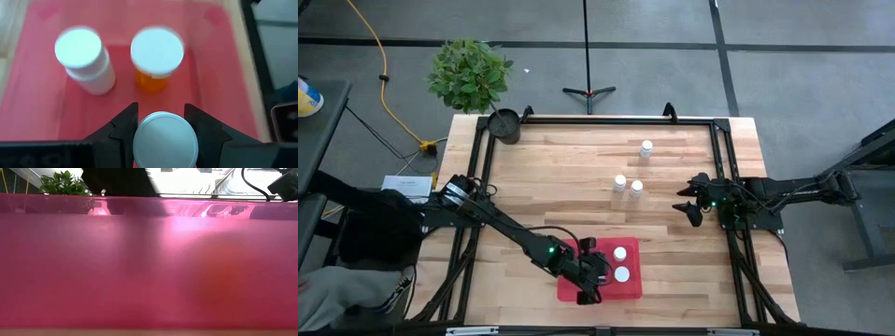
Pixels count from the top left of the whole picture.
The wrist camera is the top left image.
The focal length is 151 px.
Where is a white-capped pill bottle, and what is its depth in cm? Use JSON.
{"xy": [165, 139], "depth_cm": 7.9}
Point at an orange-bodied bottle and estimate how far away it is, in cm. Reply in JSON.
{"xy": [156, 58], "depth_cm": 11.9}
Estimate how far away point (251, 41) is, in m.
0.220
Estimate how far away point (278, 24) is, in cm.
135.4
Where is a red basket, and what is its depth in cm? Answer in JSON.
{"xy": [37, 105], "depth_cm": 17.0}
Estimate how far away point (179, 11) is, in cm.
23.1
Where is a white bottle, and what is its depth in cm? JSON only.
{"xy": [83, 58], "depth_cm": 11.3}
